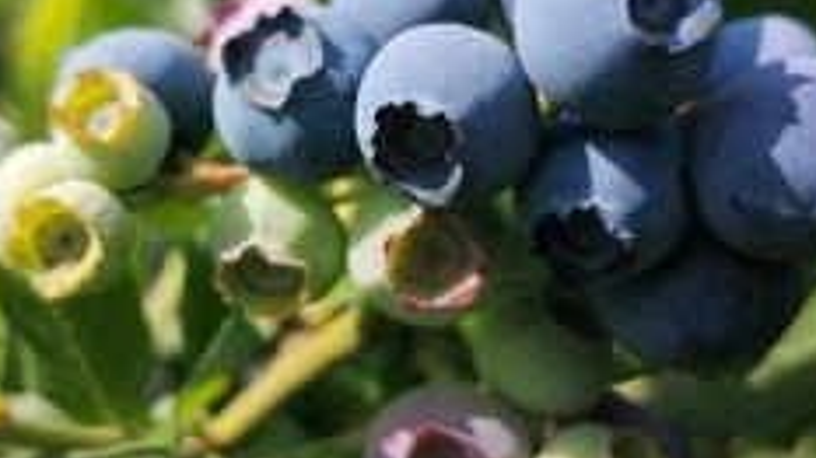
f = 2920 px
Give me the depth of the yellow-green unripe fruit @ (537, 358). 0.229 metres
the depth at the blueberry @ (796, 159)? 0.211 metres
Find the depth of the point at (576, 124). 0.218 metres
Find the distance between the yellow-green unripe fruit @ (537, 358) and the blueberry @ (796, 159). 0.030 metres
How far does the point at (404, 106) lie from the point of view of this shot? 0.211 metres
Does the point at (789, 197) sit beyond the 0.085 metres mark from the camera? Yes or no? yes
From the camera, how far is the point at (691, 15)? 0.210 metres
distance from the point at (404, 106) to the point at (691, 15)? 0.022 metres
